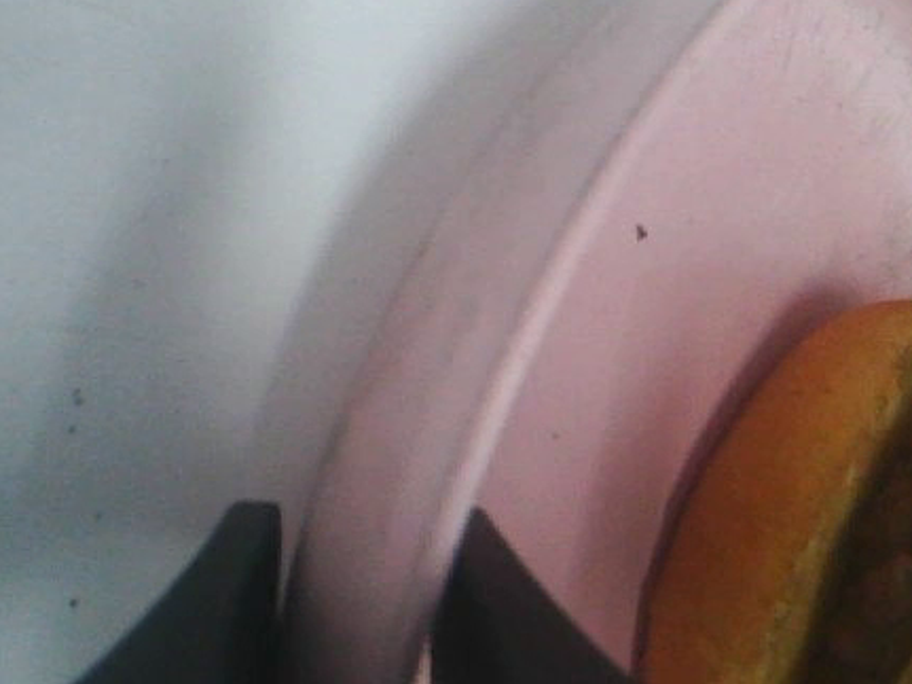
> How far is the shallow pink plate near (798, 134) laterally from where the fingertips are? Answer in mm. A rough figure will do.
right by 64 millimeters
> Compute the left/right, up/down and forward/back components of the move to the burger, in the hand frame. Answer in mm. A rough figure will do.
right by 63 millimeters, then down by 17 millimeters, then forward by 14 millimeters
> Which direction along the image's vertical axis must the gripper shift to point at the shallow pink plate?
up
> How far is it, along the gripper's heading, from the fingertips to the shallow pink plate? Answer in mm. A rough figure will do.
approx. 54 millimeters
